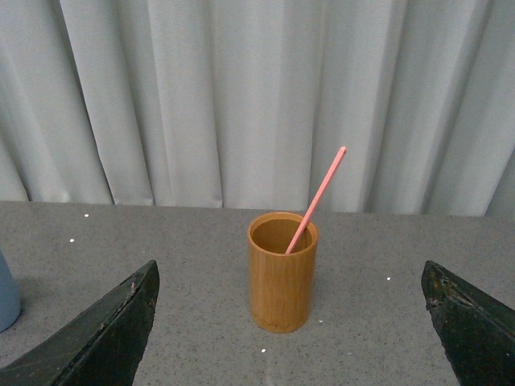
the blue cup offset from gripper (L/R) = left 0.319 m
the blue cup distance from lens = 0.398 m
